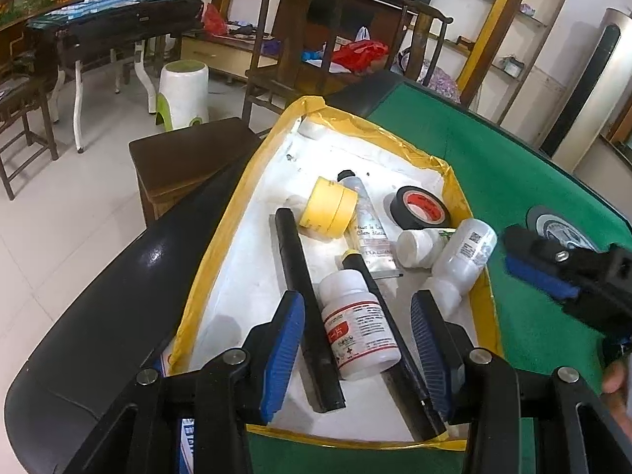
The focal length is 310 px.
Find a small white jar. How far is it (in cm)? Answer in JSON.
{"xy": [415, 248], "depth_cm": 21.9}
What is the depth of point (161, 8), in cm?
95.6
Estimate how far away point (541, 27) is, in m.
1.49
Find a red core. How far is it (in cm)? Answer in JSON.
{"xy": [418, 205], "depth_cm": 28.3}
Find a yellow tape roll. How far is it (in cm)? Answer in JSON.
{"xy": [327, 205], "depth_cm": 20.0}
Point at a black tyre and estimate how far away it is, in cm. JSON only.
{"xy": [560, 231], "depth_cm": 39.8}
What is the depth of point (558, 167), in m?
0.66
